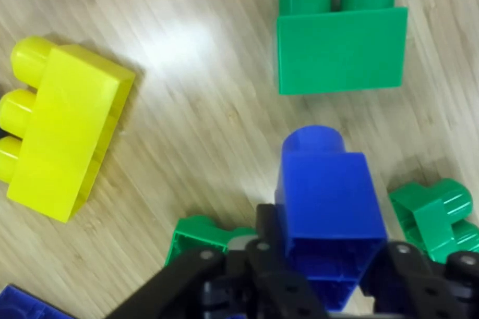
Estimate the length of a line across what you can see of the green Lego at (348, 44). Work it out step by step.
True span ≈ 6.3 cm
Opposite edges: (278, 44), (405, 44)
Span in the image = 405 − 278 = 127 px
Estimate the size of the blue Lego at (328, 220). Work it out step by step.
True span ≈ 7.7 cm
Opposite edges: (304, 127), (349, 296)
Span in the image = √((349 − 304)² + (296 − 127)²) = 175 px
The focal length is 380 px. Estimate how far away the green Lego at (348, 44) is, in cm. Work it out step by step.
Depth = focal length × true span ÷ span in the image = 380 × 6.3 ÷ 127 = 18.9 cm
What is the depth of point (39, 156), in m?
0.22
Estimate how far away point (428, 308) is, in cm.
9.1
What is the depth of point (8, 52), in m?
0.22
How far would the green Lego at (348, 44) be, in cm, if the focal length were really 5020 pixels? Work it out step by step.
Depth = focal length × true span ÷ span in the image = 5020 × 6.3 ÷ 127 = 249.0 cm
